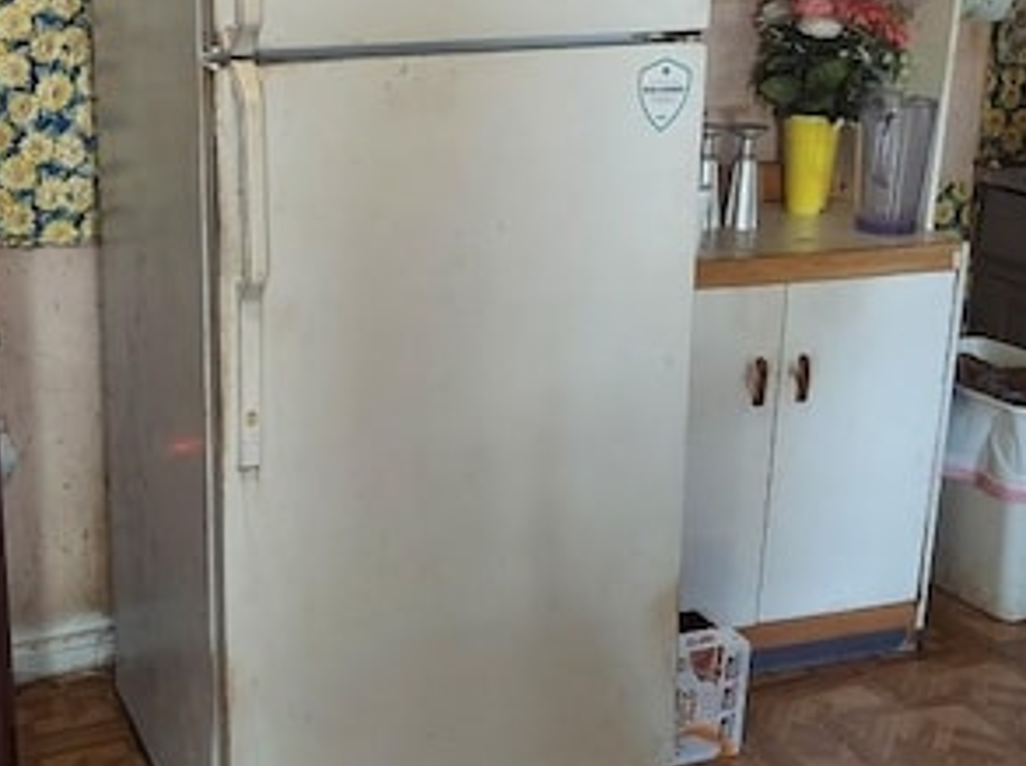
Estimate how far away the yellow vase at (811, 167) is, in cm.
307.8
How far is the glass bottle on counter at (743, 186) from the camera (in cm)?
299.0
